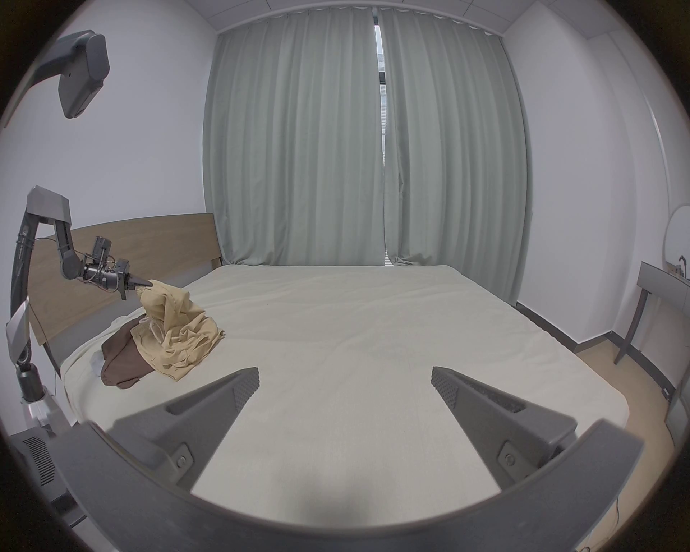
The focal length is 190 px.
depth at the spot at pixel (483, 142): 104.4 centimetres
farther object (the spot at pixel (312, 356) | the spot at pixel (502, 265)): the spot at pixel (502, 265)
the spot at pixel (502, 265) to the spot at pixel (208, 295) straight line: 218.0 centimetres
